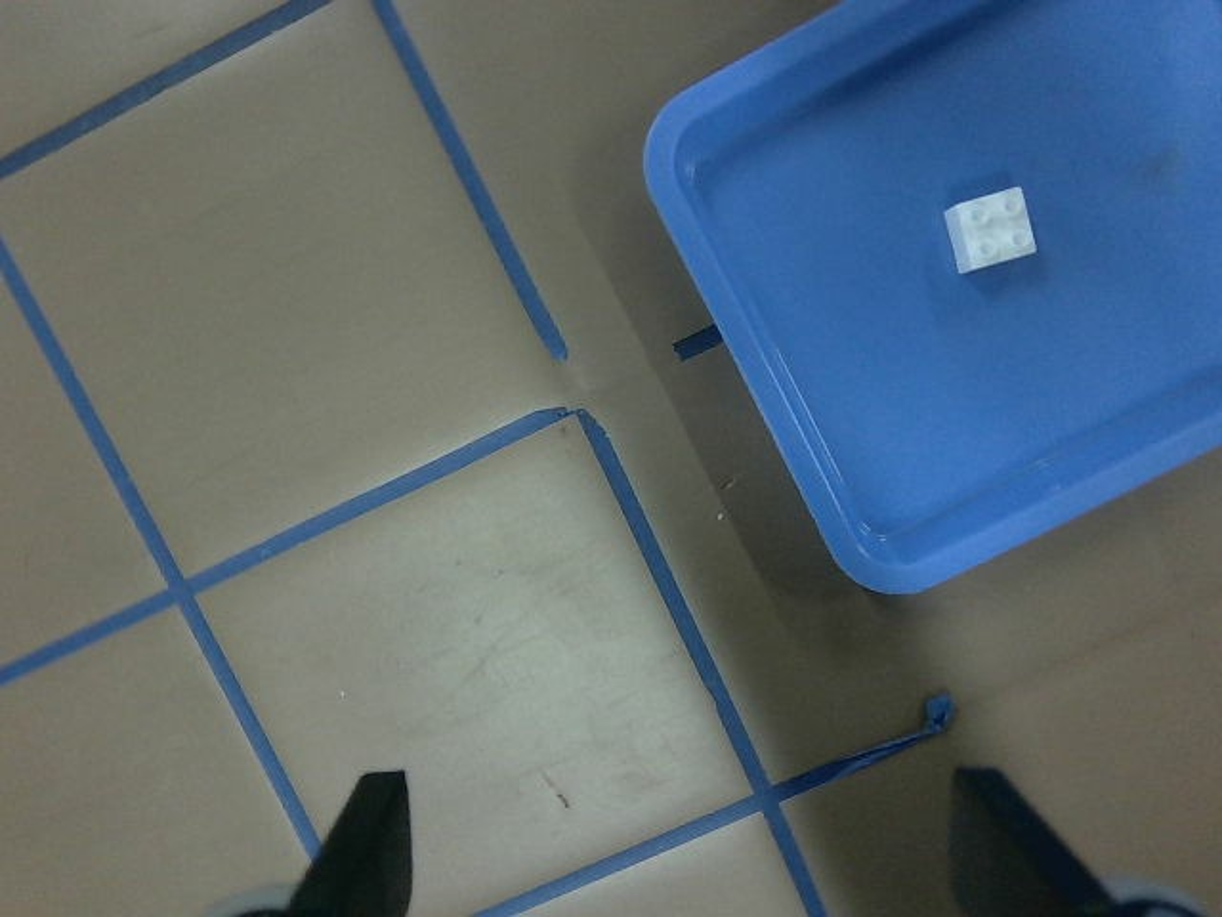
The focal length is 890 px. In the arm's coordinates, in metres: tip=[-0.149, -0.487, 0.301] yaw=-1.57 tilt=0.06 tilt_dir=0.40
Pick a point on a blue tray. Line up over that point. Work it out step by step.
Blue tray: at (951, 415)
Where the gripper would land: (657, 534)
Offset right in the picture ≈ 0.153 m
Offset up in the picture ≈ 0.060 m
Picture right, in the arm's axes = (cos(yaw), sin(yaw)) = (cos(-1.57), sin(-1.57)) = (0.001, -1.000)
Picture up, in the arm's axes = (-sin(yaw), cos(yaw)) = (1.000, 0.001)
Move = offset right × picture right + offset up × picture up = 0.153 × (0.001, -1.000) + 0.060 × (1.000, 0.001) = (0.060, -0.153) m
Goal = tip + move = (-0.149, -0.487) + (0.060, -0.153) = (-0.089, -0.640) m
Distance to move = √(0.060² + (-0.153)²) = 0.164 m
Lined up to begin with (within 0.02 m)? 0.164 ≥ 0.02, so no
